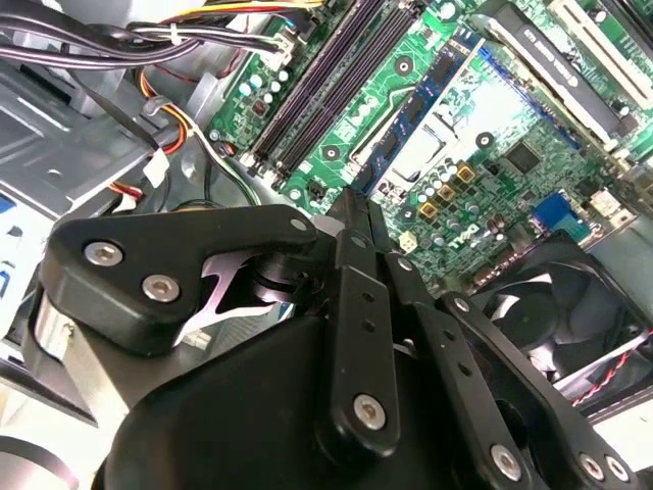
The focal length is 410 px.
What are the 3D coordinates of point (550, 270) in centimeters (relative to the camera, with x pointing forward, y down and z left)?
(24.6, 1.7, -13.8)

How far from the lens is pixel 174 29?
8.09 inches

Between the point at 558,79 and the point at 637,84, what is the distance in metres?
0.089

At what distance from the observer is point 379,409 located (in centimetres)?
6.4

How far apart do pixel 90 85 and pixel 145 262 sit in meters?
0.217

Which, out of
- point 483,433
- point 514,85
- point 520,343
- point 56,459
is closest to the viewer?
point 483,433

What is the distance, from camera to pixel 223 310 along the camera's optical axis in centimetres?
10.3

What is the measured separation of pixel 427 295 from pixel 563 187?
228 mm

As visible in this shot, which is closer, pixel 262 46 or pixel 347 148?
pixel 262 46

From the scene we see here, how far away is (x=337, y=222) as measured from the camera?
0.465 ft

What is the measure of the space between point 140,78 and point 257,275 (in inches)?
7.76

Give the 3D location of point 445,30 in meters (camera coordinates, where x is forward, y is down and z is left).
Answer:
(0.244, -0.129, -0.073)

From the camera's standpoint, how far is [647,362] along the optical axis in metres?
0.181

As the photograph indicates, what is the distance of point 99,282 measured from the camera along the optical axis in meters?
0.068

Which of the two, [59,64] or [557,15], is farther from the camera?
[557,15]

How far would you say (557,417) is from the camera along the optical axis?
0.286 feet

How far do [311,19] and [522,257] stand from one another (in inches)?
7.72

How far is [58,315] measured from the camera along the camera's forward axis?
0.072 meters

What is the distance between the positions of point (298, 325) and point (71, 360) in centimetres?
4.3

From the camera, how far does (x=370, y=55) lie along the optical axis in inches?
9.98

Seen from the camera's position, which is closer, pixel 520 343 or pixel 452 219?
pixel 520 343

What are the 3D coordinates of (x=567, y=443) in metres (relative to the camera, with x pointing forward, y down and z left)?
(0.081, 0.041, -0.049)

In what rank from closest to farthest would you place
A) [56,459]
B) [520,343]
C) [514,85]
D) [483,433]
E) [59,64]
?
[483,433]
[59,64]
[520,343]
[514,85]
[56,459]
